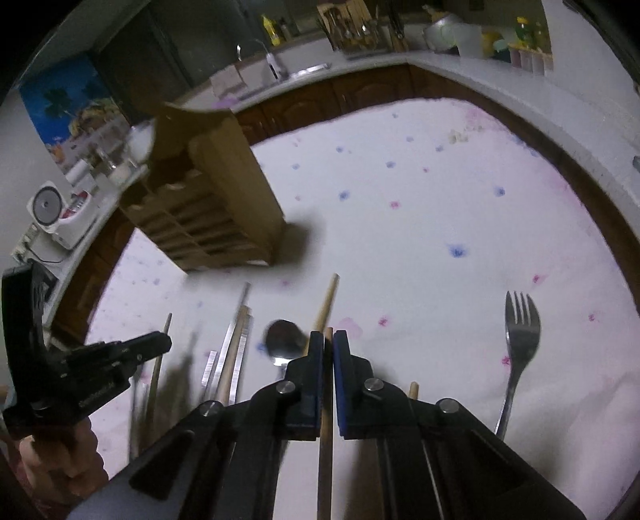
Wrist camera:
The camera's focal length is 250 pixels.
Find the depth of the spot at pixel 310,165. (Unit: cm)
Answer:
33.7 centimetres.
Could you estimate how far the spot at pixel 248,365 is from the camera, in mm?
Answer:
182 millimetres.
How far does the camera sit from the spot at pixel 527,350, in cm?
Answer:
11.4 centimetres.
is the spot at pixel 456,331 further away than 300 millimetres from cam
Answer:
No.
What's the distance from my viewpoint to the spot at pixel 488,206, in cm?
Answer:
19.2 centimetres.
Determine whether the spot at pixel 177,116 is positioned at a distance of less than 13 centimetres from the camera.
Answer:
No.
